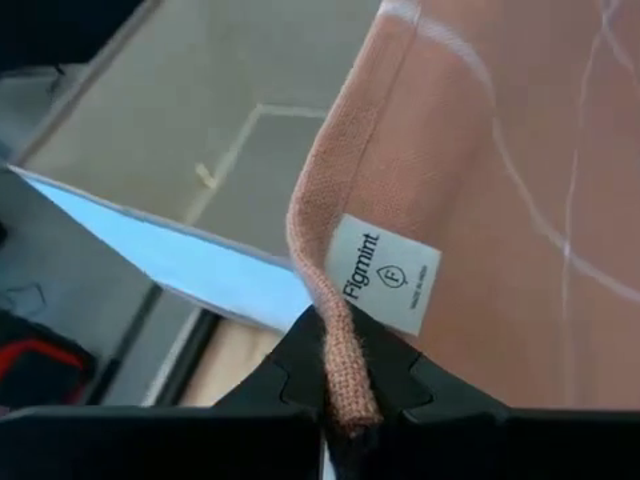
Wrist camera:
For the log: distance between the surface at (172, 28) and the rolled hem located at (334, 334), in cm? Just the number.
44.3
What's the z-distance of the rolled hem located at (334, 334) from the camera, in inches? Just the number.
3.3
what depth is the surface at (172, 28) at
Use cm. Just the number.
42.9
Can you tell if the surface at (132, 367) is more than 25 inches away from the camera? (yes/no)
Yes
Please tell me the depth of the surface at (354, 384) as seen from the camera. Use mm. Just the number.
69
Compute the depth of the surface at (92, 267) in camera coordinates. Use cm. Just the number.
181.8
